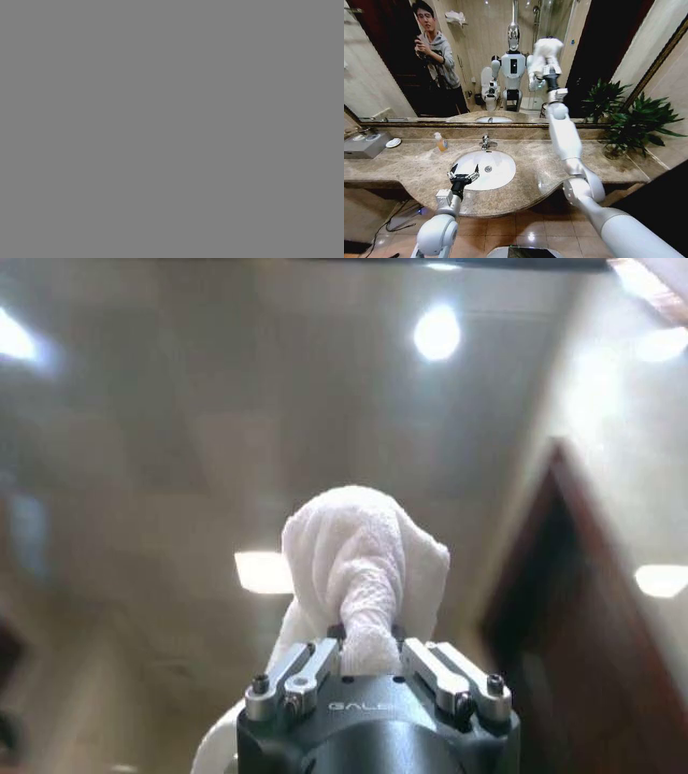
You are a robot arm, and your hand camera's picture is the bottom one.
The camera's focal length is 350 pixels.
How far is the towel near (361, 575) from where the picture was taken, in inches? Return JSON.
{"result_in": 8.2}
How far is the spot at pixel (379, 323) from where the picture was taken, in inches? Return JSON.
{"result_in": 37.8}
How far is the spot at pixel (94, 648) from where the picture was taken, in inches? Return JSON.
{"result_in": 64.6}
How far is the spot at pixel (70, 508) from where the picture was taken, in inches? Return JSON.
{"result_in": 52.5}
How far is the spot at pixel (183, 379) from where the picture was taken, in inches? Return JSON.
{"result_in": 41.3}
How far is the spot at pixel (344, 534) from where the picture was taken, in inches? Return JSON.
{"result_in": 8.6}
